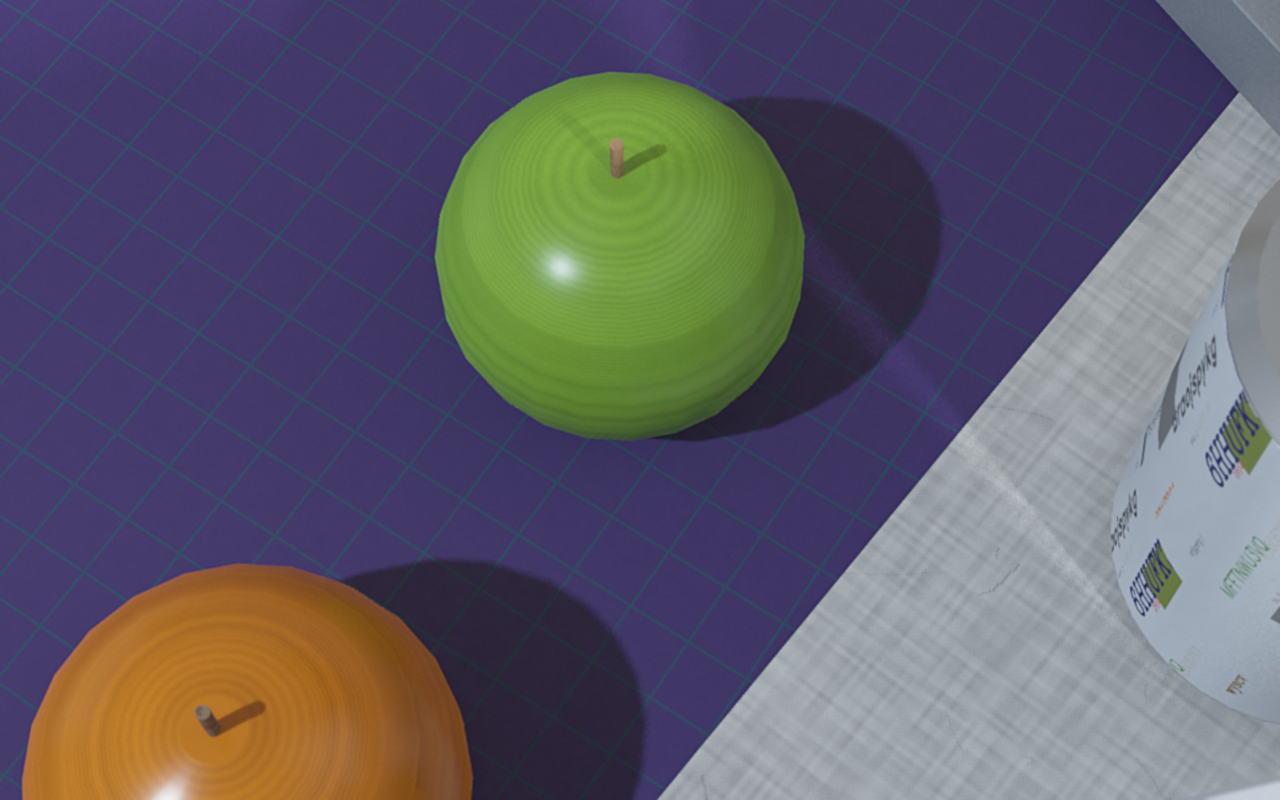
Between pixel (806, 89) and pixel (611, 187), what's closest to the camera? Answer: Pixel (611, 187)
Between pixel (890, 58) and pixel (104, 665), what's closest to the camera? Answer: Pixel (104, 665)
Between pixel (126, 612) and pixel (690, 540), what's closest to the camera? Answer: Pixel (126, 612)
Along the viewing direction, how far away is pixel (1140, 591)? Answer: ~43.8 cm
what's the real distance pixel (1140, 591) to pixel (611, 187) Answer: ~12.8 cm
